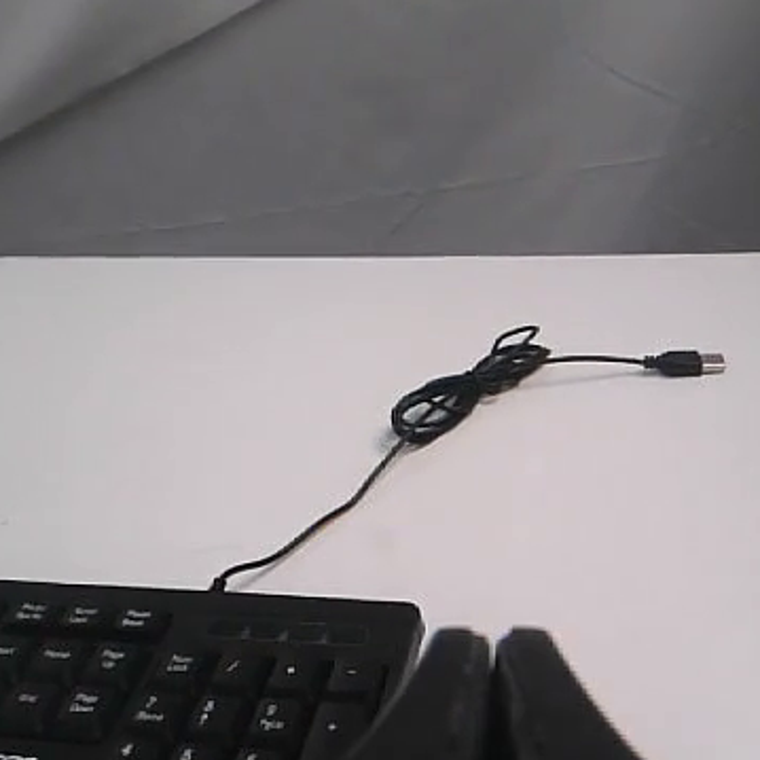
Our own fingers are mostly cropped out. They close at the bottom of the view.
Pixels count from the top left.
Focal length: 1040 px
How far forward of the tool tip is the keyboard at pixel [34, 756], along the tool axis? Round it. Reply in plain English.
Around 15 centimetres forward.
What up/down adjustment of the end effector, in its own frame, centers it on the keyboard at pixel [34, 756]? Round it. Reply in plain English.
Go 11 centimetres down.
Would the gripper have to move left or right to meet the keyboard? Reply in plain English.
Looks like left.
